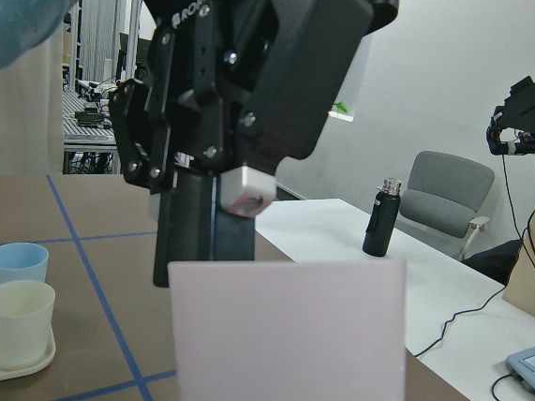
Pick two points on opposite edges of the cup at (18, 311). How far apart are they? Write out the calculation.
True span ≈ 10.2 cm
Edges: (18, 280), (18, 368)
Apparent span = 368 − 280 = 88 px
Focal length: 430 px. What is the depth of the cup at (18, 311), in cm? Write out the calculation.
Distance from the camera = focal length × true span / apparent span = 430 × 10.2 / 88 = 49.8 cm
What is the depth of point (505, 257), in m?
1.31
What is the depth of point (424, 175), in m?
2.58
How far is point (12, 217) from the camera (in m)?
0.89
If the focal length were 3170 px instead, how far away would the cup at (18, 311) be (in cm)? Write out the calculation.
Distance from the camera = focal length × true span / apparent span = 3170 × 10.2 / 88 = 367.4 cm
